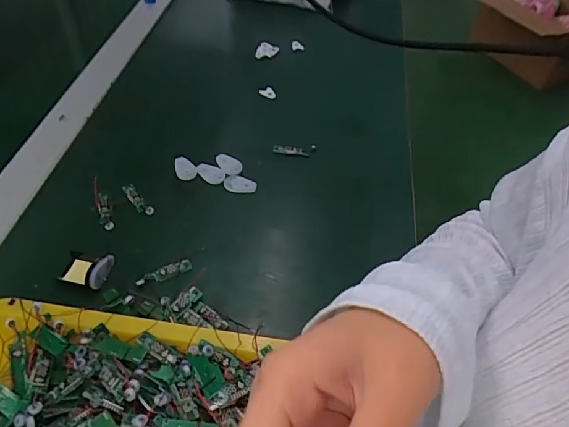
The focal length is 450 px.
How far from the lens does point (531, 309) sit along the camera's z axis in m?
0.217

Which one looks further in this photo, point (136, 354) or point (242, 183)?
point (242, 183)

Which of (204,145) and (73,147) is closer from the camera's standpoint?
(73,147)

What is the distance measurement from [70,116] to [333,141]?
0.359m

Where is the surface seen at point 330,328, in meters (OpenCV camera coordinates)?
(0.018, 0.044, 0.172)

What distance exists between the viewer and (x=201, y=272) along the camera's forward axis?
1.381 ft

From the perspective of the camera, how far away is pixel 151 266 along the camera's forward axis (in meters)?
0.425

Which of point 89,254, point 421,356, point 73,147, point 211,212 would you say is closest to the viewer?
point 421,356

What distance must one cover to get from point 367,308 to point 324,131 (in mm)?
508

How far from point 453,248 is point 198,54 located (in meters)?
0.489

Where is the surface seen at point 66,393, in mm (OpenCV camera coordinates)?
(-149, 124, 310)

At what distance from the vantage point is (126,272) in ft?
1.376

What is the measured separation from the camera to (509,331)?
0.223m

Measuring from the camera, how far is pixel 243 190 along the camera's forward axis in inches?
19.74

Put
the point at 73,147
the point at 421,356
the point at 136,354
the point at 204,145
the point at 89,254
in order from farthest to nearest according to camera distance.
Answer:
1. the point at 204,145
2. the point at 73,147
3. the point at 89,254
4. the point at 136,354
5. the point at 421,356

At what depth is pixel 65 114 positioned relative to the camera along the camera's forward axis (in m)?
0.558

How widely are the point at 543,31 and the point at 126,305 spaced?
6.415 feet

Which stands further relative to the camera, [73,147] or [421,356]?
[73,147]

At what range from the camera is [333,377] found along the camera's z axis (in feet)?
0.511

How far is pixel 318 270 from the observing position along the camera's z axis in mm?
447

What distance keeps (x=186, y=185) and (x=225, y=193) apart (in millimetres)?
44

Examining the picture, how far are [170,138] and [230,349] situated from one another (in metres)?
0.377

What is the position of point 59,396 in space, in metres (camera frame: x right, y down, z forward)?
(-0.155, 0.125, 0.310)
